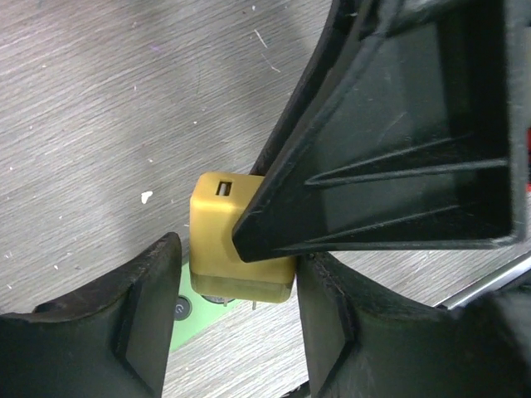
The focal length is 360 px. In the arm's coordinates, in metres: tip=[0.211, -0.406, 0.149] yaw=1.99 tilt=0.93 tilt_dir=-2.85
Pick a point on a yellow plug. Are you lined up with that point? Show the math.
Yellow plug: pixel (228, 278)
Spot straight below the gripper: (236, 244)
Offset right in the picture: about -0.004 m
Offset up in the picture: about -0.012 m
Picture right, in the arm's axes = (cos(yaw), sin(yaw)) = (cos(1.99), sin(1.99)) = (-0.407, 0.913)
Picture up, in the arm's axes = (-sin(yaw), cos(yaw)) = (-0.913, -0.407)
Move = offset right * picture right + offset up * picture up = -0.004 * (-0.407, 0.913) + (-0.012) * (-0.913, -0.407) = (0.013, 0.001) m
Goal = tip + move = (0.211, -0.406) + (0.013, 0.001) = (0.224, -0.405) m
Distance to move = sqrt(0.013^2 + 0.001^2) = 0.013 m
Lined up (within 0.02 m)? 0.013 < 0.02, so yes
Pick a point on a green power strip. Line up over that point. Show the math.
Green power strip: pixel (199, 310)
Spot straight below the gripper: (236, 244)
Offset right in the picture: about -0.008 m
Offset up in the picture: about -0.053 m
Picture right, in the arm's axes = (cos(yaw), sin(yaw)) = (cos(1.99), sin(1.99)) = (-0.407, 0.913)
Picture up, in the arm's axes = (-sin(yaw), cos(yaw)) = (-0.913, -0.407)
Move = offset right * picture right + offset up * picture up = -0.008 * (-0.407, 0.913) + (-0.053) * (-0.913, -0.407) = (0.052, 0.014) m
Goal = tip + move = (0.211, -0.406) + (0.052, 0.014) = (0.263, -0.392) m
Distance to move = sqrt(0.052^2 + 0.014^2) = 0.054 m
Lined up already (within 0.02 m)? 0.054 >= 0.02, so no
